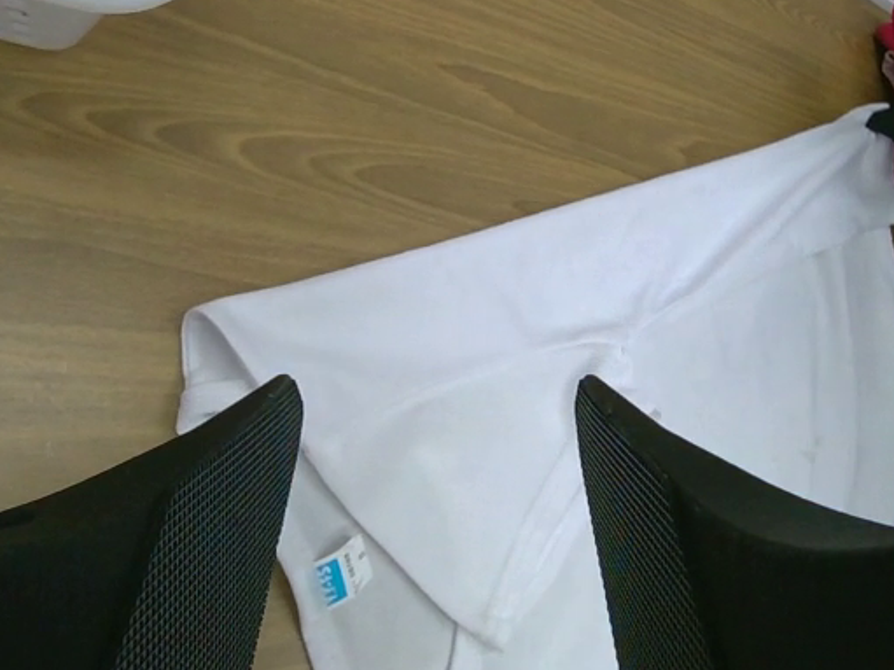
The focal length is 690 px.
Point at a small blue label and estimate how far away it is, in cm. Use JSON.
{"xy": [331, 579], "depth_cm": 29.6}
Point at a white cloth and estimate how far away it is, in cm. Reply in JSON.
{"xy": [728, 291], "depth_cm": 46.9}
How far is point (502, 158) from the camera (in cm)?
39.4
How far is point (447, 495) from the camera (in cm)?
33.2
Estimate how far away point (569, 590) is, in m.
0.35
